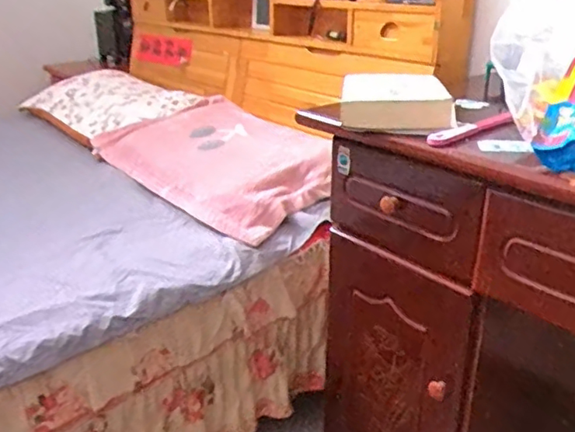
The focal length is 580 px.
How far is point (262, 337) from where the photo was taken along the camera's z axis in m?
1.18

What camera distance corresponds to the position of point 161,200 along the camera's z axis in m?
1.36

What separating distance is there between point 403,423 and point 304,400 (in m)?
0.34

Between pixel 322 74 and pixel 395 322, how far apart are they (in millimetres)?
870

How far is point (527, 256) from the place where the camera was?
73.8cm

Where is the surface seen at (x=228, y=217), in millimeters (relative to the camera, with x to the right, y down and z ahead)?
(-121, 2, 1200)

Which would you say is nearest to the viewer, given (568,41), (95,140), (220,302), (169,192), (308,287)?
(568,41)

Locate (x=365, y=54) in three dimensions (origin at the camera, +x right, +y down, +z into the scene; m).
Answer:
(0.193, -0.399, 1.434)

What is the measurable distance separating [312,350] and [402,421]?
32.3 centimetres

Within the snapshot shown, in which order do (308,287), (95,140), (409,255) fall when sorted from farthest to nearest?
(95,140), (308,287), (409,255)

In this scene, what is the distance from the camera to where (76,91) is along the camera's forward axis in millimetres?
2251

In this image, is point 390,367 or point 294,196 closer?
point 390,367

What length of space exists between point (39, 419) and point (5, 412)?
0.185ft

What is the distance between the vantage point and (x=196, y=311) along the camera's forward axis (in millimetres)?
1046

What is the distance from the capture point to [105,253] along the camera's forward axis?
117.1 cm

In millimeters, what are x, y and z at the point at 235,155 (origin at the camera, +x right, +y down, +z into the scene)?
(-137, -160, 1517)

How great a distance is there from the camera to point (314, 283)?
1219 mm

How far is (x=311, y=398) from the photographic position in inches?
50.89

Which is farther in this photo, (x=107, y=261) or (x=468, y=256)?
(x=107, y=261)

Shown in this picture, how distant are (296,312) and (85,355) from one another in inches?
17.55

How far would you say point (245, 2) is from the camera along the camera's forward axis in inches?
76.21

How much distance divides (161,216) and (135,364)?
399 millimetres

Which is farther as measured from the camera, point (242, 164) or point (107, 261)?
point (242, 164)
